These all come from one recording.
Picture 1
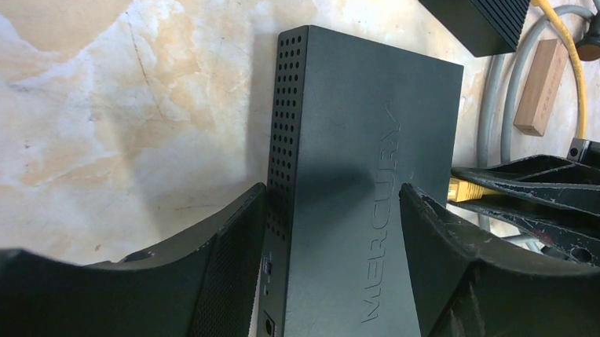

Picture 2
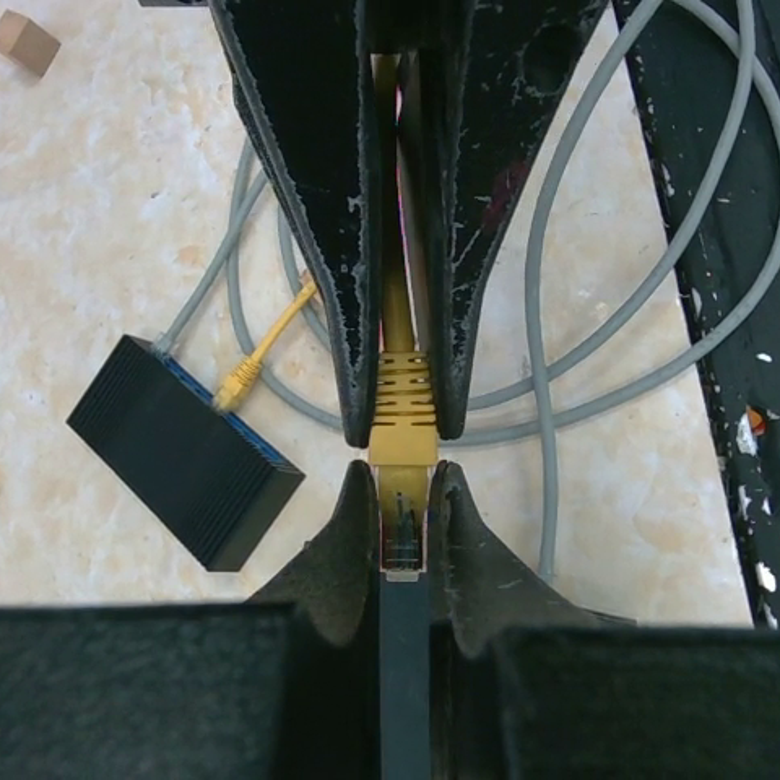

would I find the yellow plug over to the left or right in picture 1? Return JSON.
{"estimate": "right"}

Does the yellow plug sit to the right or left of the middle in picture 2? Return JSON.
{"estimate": "left"}

